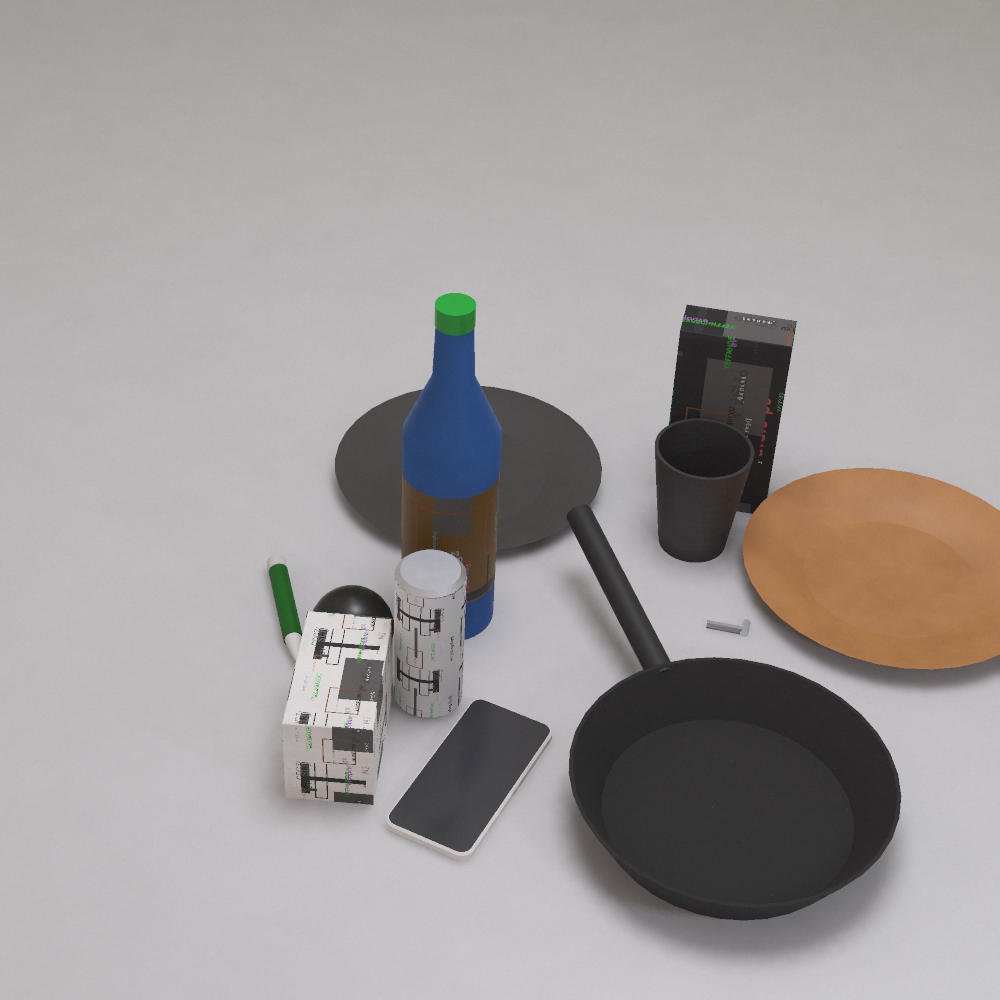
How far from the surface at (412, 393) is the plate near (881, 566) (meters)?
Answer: 0.46
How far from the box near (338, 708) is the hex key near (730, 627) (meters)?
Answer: 0.36
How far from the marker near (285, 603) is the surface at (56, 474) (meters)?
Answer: 0.28
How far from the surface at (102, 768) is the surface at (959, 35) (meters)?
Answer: 1.59
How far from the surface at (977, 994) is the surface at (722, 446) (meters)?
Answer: 0.52
